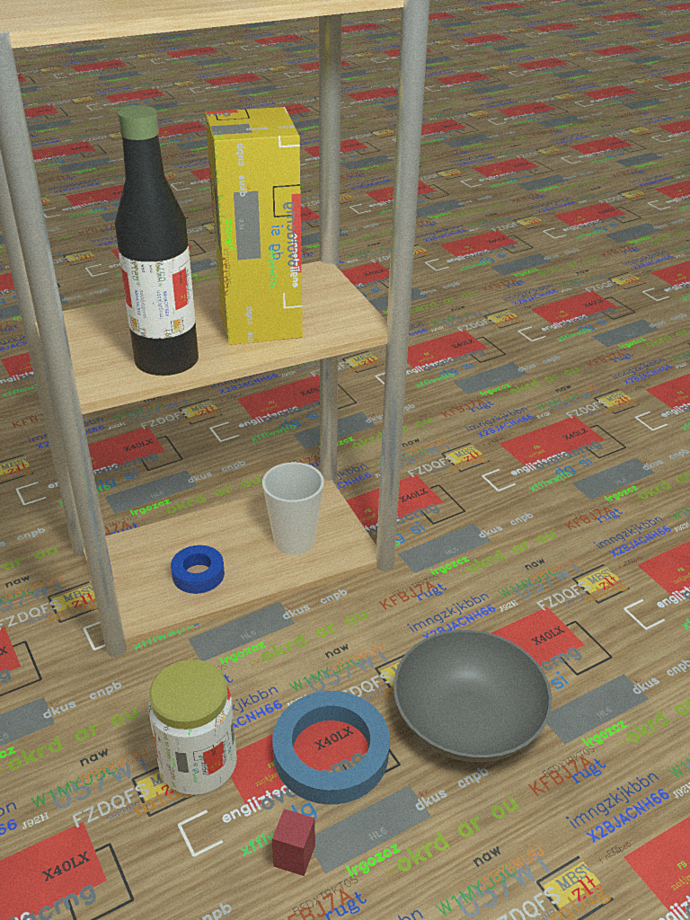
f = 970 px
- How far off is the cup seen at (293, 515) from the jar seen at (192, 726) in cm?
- About 31.5cm.
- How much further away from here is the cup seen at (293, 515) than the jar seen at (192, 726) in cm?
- About 25.5cm.
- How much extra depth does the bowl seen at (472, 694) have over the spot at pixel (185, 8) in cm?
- About 29.0cm.
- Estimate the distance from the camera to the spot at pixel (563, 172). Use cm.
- About 210.4cm.
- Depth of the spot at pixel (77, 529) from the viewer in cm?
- About 113.9cm.
